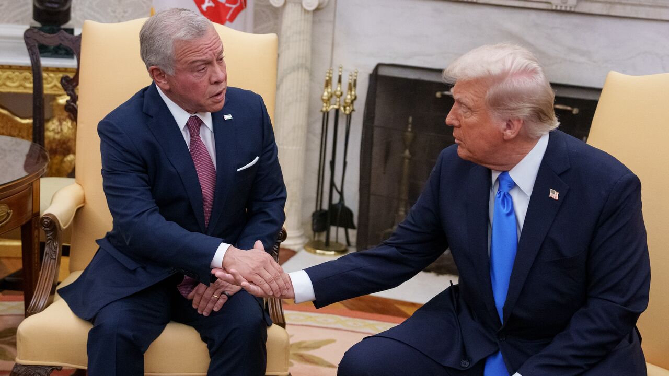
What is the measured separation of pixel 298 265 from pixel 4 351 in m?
1.71

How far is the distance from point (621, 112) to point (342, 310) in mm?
1828

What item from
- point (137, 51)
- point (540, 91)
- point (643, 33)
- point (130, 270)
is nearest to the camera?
point (540, 91)

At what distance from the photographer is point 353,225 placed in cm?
453

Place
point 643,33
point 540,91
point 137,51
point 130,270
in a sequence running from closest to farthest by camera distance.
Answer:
point 540,91, point 130,270, point 137,51, point 643,33

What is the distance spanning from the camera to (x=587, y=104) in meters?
3.86

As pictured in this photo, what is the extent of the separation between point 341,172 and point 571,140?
2681 millimetres

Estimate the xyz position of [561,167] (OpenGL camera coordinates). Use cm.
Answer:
(59, 5, -180)

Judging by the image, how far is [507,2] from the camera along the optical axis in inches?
160

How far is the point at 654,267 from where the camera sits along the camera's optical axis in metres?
2.10

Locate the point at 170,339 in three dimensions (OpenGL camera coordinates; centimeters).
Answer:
(-47, -43, -196)

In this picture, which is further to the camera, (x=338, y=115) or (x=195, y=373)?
(x=338, y=115)

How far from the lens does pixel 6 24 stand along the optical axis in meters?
4.63

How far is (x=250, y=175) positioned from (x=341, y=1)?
2.37 metres

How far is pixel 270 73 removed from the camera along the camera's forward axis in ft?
8.49

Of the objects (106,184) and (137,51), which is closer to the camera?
(106,184)

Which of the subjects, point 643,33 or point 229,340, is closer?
point 229,340

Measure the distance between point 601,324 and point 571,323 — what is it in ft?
0.28

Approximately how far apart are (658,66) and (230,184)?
291 cm

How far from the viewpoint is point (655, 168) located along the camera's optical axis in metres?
2.11

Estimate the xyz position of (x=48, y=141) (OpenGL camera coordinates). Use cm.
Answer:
(-179, 29, -432)

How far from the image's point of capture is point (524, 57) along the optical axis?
1772mm

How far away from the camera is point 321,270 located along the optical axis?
2.07 meters
